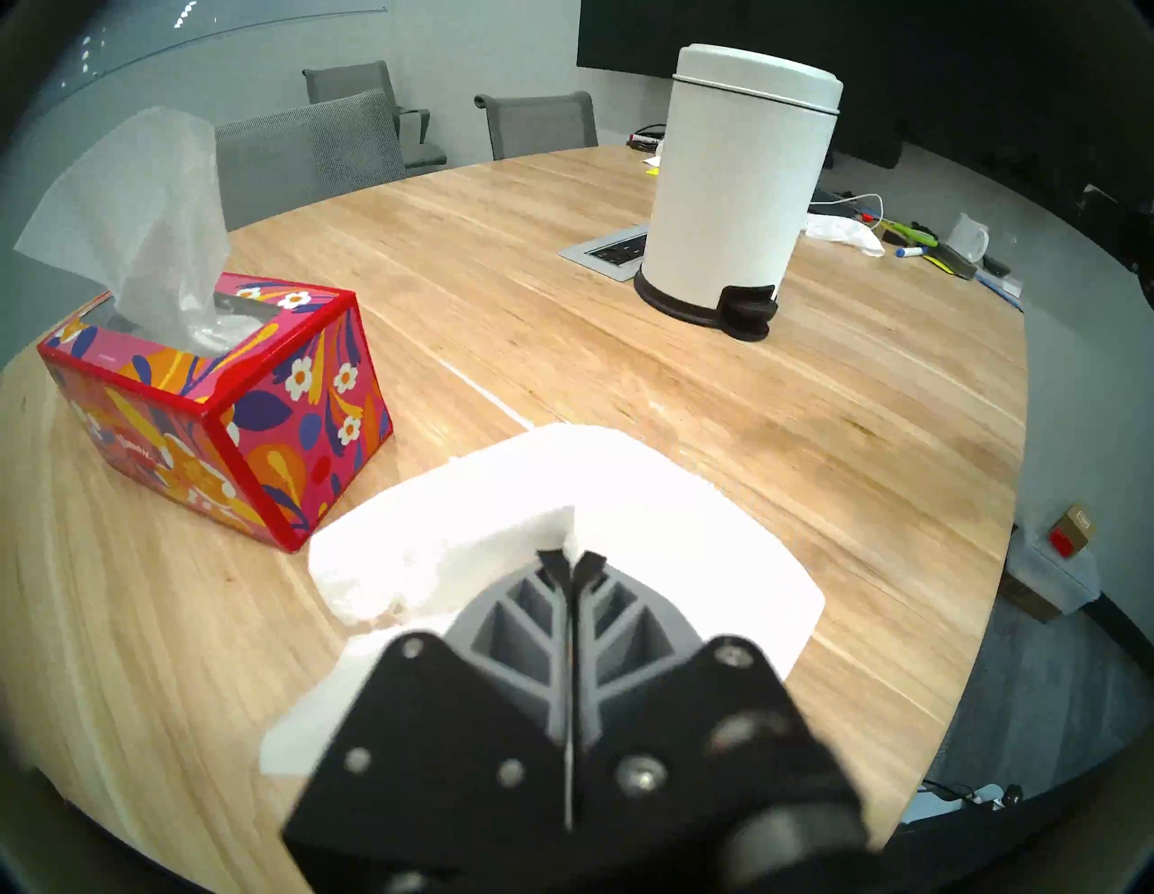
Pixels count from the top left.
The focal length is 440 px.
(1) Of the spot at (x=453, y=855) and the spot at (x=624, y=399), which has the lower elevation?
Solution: The one that's lower is the spot at (x=624, y=399).
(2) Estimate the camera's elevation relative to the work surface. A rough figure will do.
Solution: The camera is 248 mm above the work surface.
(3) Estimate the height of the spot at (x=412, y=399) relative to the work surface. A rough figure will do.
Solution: Relative to the work surface, the height of the spot at (x=412, y=399) is 0 mm.
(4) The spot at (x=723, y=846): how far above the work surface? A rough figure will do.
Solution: The spot at (x=723, y=846) is 189 mm above the work surface.
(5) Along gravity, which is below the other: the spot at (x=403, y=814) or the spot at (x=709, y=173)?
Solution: Of the spot at (x=403, y=814) and the spot at (x=709, y=173), the spot at (x=709, y=173) is lower.
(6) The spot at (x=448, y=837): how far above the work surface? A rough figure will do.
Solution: The spot at (x=448, y=837) is 185 mm above the work surface.
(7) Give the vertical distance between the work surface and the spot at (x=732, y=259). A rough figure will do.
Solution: The spot at (x=732, y=259) is 78 mm above the work surface.
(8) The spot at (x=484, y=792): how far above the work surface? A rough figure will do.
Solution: Measured up from the work surface, the spot at (x=484, y=792) is at 182 mm.
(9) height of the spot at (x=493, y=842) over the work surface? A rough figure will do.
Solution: Measured up from the work surface, the spot at (x=493, y=842) is at 186 mm.
